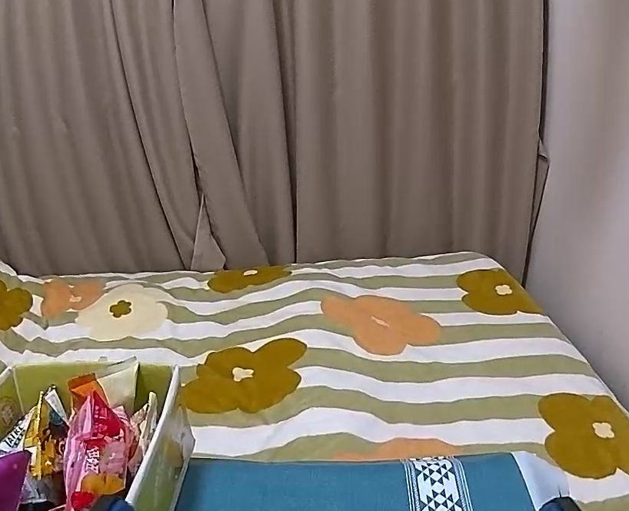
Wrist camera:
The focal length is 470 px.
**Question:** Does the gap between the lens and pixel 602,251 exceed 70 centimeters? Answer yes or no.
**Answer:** Yes.

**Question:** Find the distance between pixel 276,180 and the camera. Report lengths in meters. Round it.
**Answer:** Approx. 1.57 meters.

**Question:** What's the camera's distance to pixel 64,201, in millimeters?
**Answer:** Approx. 1541 millimeters.

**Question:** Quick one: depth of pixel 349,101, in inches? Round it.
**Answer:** Approx. 58 inches.

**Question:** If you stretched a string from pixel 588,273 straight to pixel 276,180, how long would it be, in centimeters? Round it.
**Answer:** Approx. 101 centimeters.

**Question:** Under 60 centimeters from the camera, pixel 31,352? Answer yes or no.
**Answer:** No.

